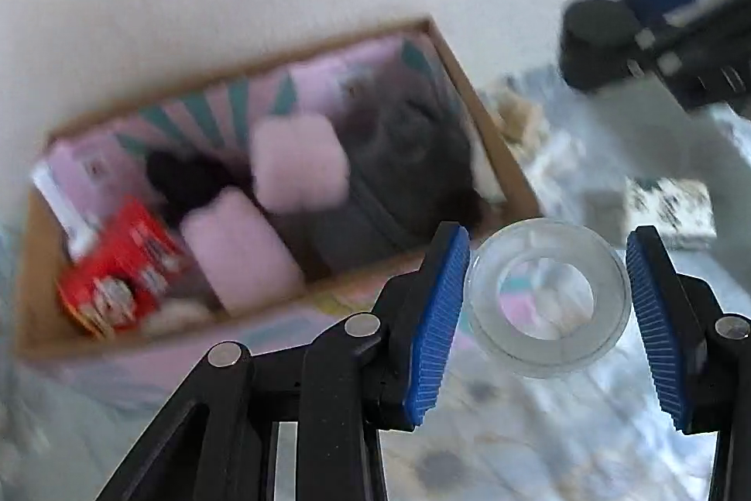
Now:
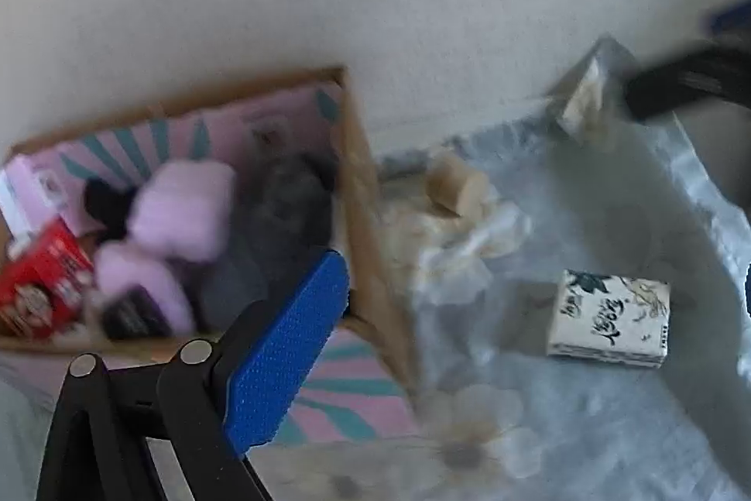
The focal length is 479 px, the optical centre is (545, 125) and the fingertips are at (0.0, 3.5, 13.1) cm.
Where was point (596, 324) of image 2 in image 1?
[659, 215]
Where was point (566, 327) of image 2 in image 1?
[639, 219]
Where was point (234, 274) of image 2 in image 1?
[357, 215]
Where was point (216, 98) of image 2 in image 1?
[302, 54]
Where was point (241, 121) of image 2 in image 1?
[330, 75]
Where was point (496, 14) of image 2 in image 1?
out of view
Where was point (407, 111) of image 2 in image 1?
[469, 56]
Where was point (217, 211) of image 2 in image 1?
[340, 157]
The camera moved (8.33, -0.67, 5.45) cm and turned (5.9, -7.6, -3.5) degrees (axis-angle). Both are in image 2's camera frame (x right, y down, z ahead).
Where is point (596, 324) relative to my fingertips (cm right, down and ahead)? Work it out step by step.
In image 1: (659, 215)
Lens distortion: small
Without the rotation = (659, 215) rotated by (-5.9, 7.6, 3.5) degrees = (725, 282)
Shift in x = 725 - 596 = 129 px
Pixels from centre = 725 - 545 = 180 px
Depth = (focal length * move right - pixels from centre * move ahead) / shift = (479 * 8.33 - 180 * 5.45) / 129 = (3990.07 - 981) / 129 = 3009.07 / 129 = 23.3 cm
Right of the camera ≈ 2.6 cm
Down from the camera ≈ 10.3 cm
From the fingertips = (right, down, depth) - fingertips = (2.6, 10.3, 23.3) - (0.0, 3.5, 13.1) = (2.6, 6.8, 10.2) cm
Is that point where the fingertips would close? no
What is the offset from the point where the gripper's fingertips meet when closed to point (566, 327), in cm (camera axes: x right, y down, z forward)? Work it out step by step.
In image 1: (639, 219)
Lens distortion: small
Without the rotation = (639, 219) rotated by (-5.9, 7.6, 3.5) degrees = (703, 284)
Shift in x = 703 - 566 = 137 px
Pixels from centre = 703 - 545 = 158 px
Depth = (focal length * move right - pixels from centre * move ahead) / shift = (479 * 8.33 - 158 * 5.45) / 137 = (3990.07 - 861.1) / 137 = 3128.97 / 137 = 22.8 cm
Right of the camera ≈ 1.1 cm
Down from the camera ≈ 10.3 cm
From the fingertips = (right, down, depth) - fingertips = (1.1, 10.3, 22.8) - (0.0, 3.5, 13.1) = (1.1, 6.8, 9.7) cm
Is that point where the fingertips would close? no
